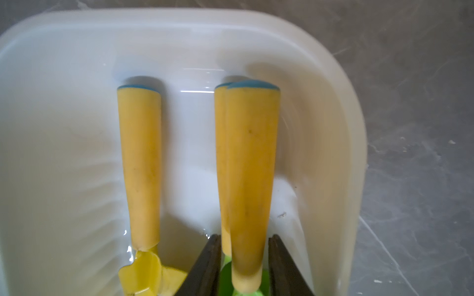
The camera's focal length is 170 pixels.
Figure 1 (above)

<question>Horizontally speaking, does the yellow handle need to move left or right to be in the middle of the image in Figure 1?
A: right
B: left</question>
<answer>A</answer>
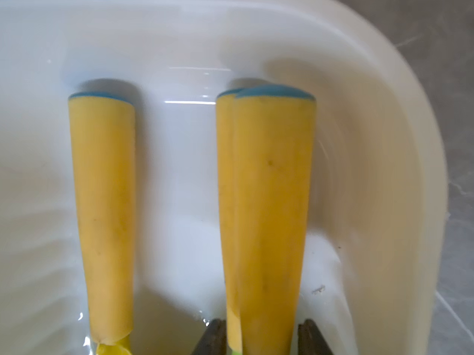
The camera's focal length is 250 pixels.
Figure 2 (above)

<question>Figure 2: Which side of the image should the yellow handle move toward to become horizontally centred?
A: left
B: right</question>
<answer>B</answer>
